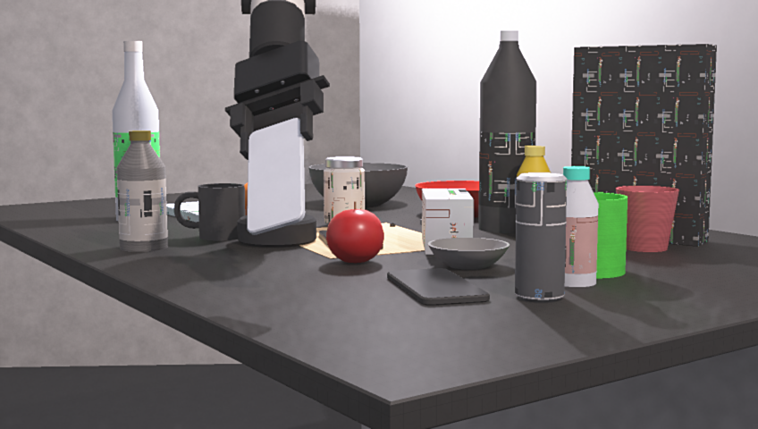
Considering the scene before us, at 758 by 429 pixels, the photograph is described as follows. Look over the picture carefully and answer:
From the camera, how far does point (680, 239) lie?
1404 mm

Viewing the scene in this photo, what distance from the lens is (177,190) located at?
369.9 cm

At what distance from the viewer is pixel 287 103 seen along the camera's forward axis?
117.5 centimetres

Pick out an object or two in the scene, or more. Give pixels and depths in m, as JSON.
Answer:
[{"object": "phone", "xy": [275, 177], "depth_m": 1.089}, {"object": "box", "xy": [648, 124], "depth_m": 1.411}]

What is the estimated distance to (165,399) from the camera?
11.071 feet

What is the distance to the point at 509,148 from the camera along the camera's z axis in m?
1.501

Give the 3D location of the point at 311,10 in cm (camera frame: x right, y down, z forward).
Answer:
(-8.7, -26.4, 126.6)

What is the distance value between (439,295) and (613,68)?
1.858 feet

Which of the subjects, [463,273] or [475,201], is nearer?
[463,273]

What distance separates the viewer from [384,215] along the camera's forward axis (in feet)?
5.643

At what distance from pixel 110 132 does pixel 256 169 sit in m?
2.705

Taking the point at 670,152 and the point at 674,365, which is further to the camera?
the point at 670,152

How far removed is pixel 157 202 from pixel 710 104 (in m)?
0.789

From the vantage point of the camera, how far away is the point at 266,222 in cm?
106.1

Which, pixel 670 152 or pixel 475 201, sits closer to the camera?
pixel 670 152

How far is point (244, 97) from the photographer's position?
1164 millimetres

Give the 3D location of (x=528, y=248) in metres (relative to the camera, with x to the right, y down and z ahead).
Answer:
(0.158, 0.035, 1.033)

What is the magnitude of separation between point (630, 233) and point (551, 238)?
367mm
